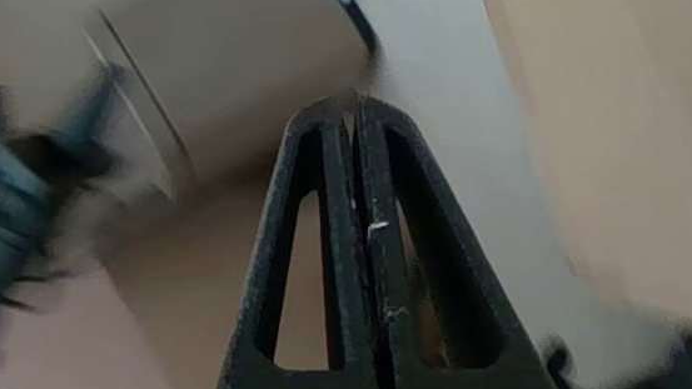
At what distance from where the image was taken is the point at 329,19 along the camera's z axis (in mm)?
1010

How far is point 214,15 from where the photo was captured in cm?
97.5

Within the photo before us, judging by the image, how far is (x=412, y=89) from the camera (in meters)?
0.973

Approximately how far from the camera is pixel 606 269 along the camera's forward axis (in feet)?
1.680

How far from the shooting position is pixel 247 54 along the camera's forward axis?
0.971 meters

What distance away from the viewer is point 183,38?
95.6 cm
